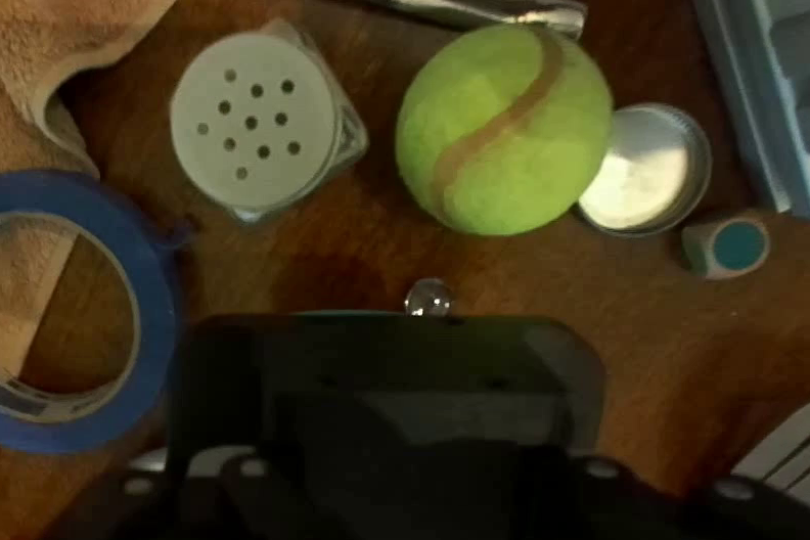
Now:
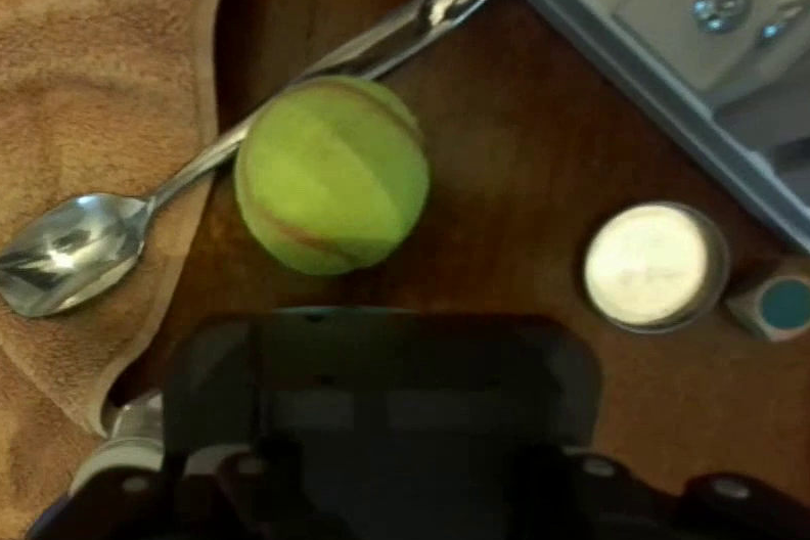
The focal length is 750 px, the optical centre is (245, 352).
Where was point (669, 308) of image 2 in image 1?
[634, 217]
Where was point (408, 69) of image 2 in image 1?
out of view
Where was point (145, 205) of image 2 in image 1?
out of view
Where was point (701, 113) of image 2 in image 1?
[761, 22]
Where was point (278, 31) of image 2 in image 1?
out of view
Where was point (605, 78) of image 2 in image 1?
out of view
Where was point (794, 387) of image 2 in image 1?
[699, 327]
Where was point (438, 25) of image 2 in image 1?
out of view
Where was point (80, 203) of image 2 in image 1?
out of view
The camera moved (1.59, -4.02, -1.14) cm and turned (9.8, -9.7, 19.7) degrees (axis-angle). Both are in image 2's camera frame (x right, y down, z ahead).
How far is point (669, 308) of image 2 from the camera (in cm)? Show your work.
In image 1: (634, 217)
Lens distortion: small
Without the rotation = (634, 217) rotated by (-9.8, 9.7, -19.7) degrees = (739, 184)
Parallax in y = 184 - 308 = -124 px
Pixels from centre = 184 - 352 = -168 px
Depth = (focal length * move down - pixels from centre * move ahead) / parallax = (750 * (-4.02) - (-168) * (-1.14)) / (-124) = (-3015 - 191.52) / (-124) = -3206.52 / (-124) = 25.9 cm
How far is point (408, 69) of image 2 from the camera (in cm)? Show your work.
In image 1: out of view, so can't triangulate
Depth ~ 27.2 cm
